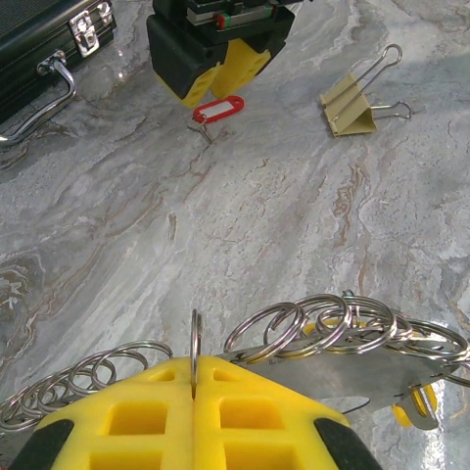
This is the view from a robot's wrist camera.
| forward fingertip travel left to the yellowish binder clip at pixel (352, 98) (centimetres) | 25 |
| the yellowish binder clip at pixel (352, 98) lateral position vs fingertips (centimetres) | right: 13 |
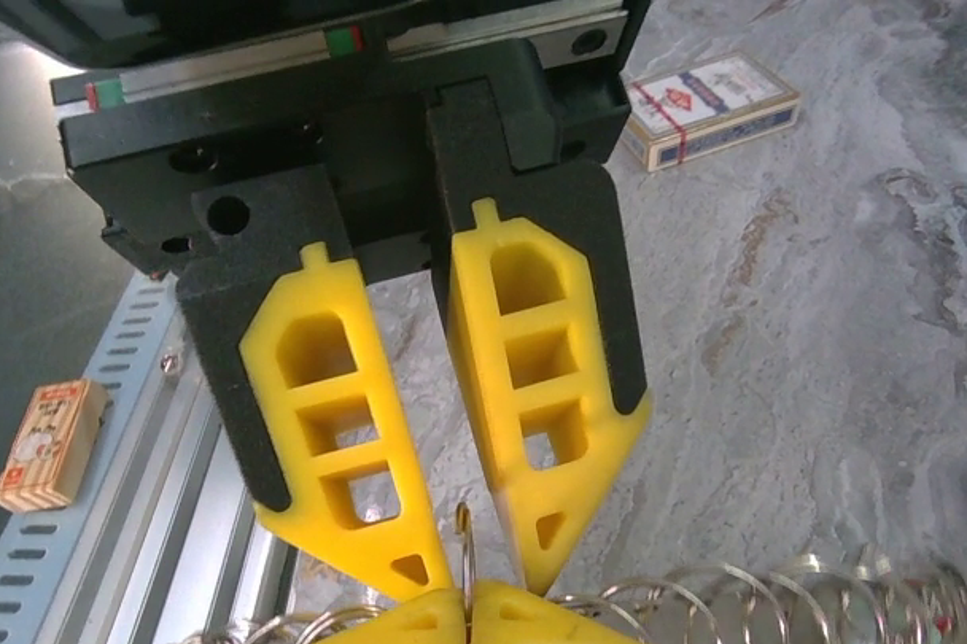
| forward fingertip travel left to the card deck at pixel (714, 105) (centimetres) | 30 |
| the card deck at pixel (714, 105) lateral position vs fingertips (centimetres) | right: 14 |
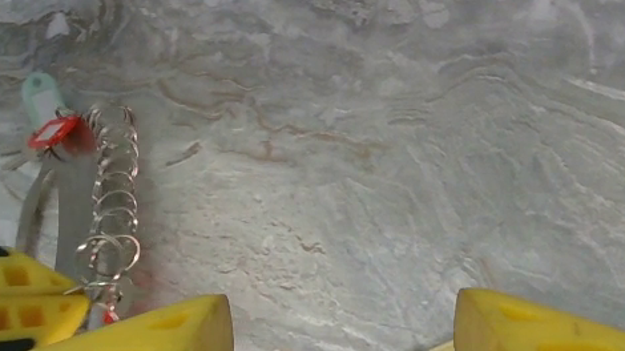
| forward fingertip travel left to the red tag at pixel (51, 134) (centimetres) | 21 |
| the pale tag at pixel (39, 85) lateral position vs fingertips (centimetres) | left: 20 |
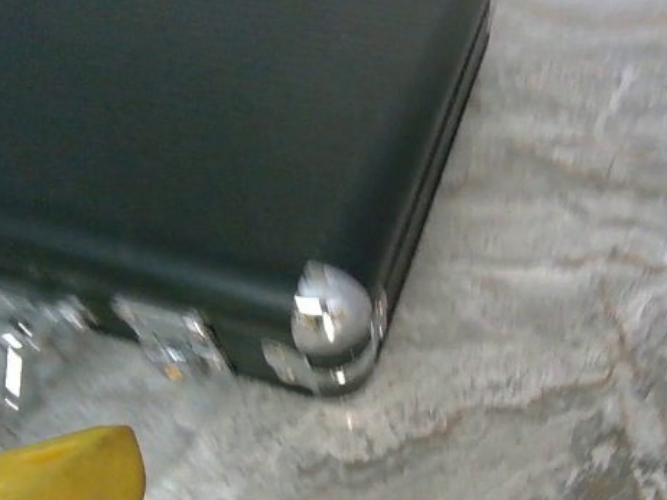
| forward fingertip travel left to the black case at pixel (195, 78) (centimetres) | 12 |
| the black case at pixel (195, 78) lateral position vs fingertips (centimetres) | left: 7 |
